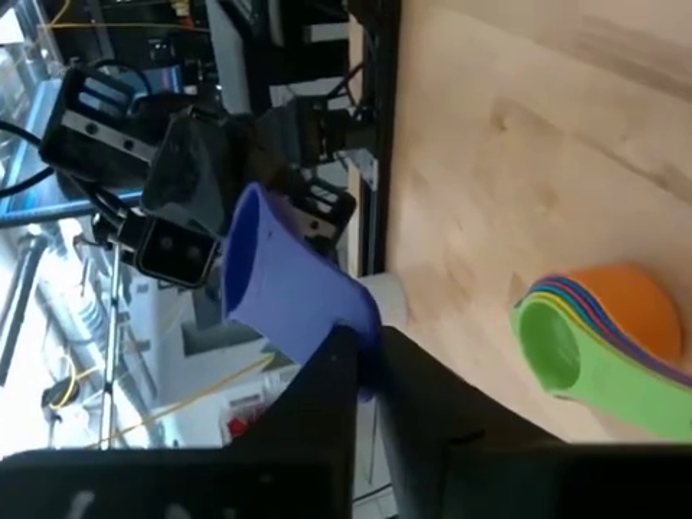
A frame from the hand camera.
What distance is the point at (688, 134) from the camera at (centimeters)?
about 25.4 centimeters

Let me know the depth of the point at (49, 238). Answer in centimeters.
about 452.7 centimeters

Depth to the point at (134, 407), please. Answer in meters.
about 4.585 meters

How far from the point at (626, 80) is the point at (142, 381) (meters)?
about 5.131 meters

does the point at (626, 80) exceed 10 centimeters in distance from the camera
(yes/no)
yes

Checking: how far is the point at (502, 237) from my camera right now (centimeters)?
about 44.0 centimeters

